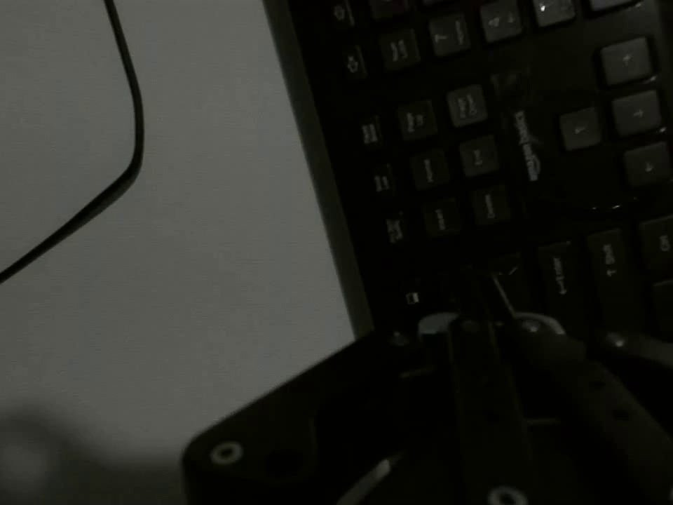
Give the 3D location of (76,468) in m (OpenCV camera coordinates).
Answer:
(-0.134, 0.112, 0.277)

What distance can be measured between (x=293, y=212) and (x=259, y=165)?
2.6 centimetres

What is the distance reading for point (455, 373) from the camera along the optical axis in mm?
99

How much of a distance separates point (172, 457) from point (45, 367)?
0.079 meters

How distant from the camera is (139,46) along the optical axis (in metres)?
0.235

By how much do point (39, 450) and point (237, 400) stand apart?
11.7 centimetres

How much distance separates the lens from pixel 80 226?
0.256 metres

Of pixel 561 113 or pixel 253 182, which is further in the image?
pixel 253 182

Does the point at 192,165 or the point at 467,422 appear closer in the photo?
the point at 467,422

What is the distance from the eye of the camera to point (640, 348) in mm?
111

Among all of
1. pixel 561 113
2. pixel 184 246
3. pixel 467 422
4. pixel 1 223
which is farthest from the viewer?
pixel 1 223

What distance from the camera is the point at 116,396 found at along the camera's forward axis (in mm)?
265

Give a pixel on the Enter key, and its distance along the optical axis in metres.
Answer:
[559,269], 0.192 metres

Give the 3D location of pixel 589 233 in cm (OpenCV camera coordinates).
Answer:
(9.6, -0.7, 18.9)

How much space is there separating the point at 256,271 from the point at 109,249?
7.4cm

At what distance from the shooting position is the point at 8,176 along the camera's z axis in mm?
261

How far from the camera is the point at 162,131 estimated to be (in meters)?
0.239

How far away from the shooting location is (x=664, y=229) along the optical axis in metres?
0.183
